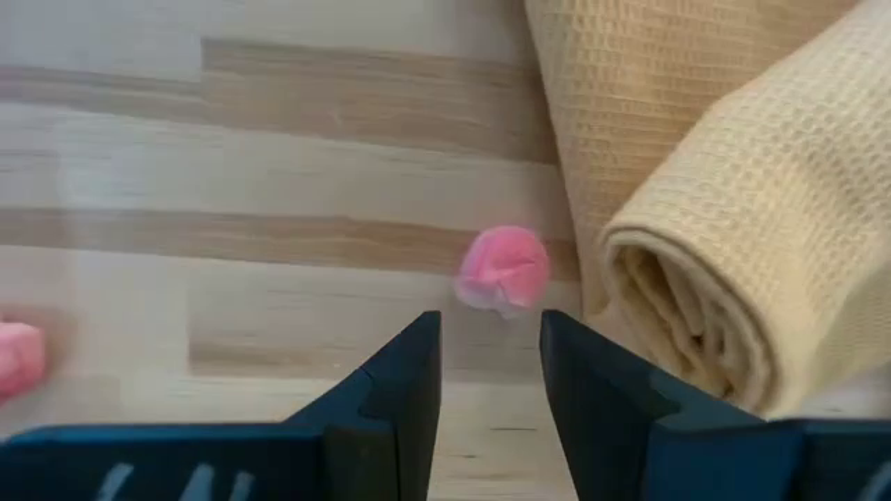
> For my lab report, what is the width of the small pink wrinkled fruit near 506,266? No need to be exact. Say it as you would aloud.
three centimetres
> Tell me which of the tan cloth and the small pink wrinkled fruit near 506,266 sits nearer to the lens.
the tan cloth
